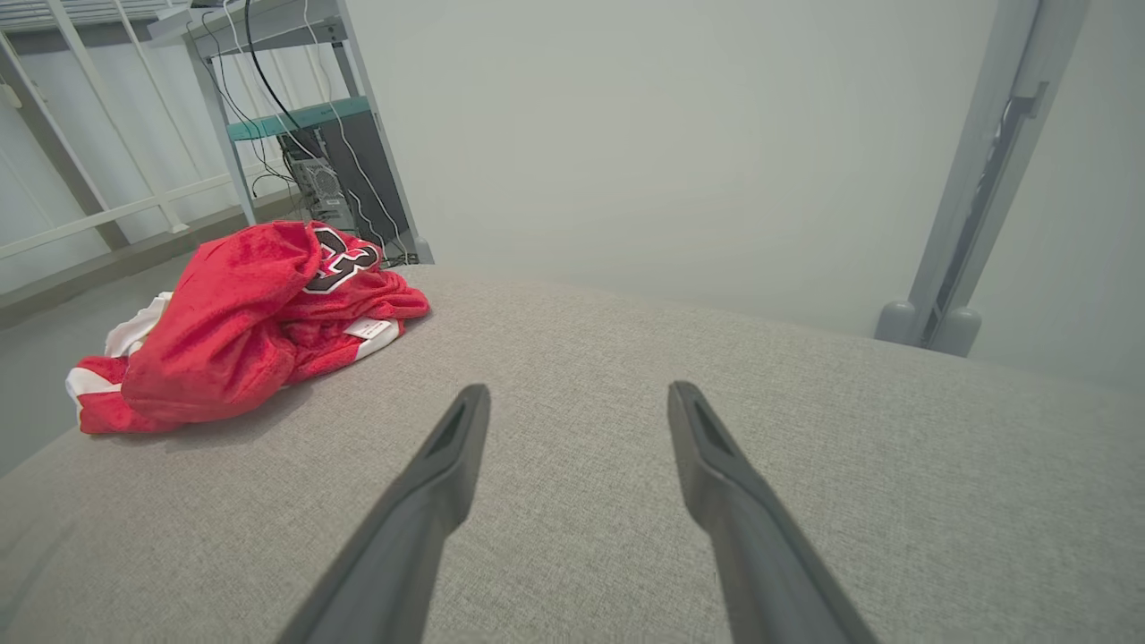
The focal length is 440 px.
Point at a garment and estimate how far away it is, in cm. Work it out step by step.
Pixel: (284, 287)
Edge pixels: (199, 248), (269, 397)
Span in pixels = √((269 - 199)² + (397 - 248)²) = 165 px
True span ≈ 12.1 cm
Depth = focal length × true span / span in pixels = 440 × 12.1 / 165 = 32.3 cm
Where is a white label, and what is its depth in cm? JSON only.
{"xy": [368, 327], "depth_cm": 38.2}
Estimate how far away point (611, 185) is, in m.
0.714
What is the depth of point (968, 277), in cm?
53.8
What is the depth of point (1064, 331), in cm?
50.9
